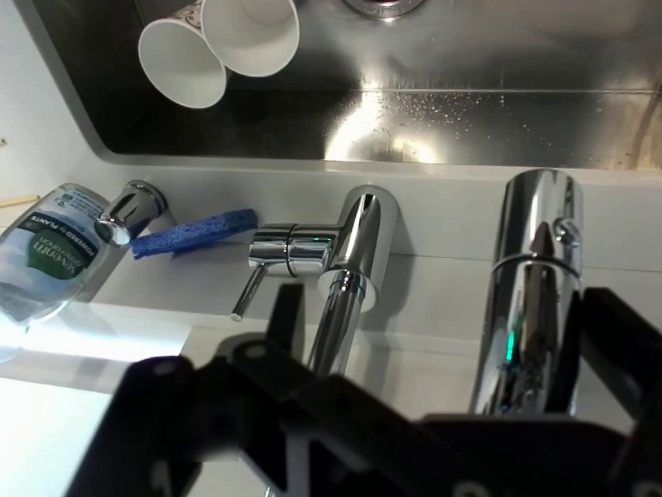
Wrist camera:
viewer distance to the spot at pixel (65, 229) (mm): 512
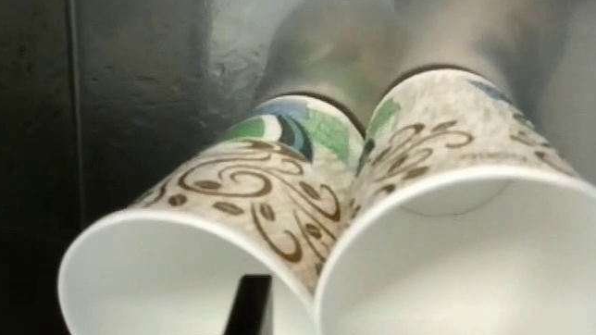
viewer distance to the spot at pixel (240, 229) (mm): 182
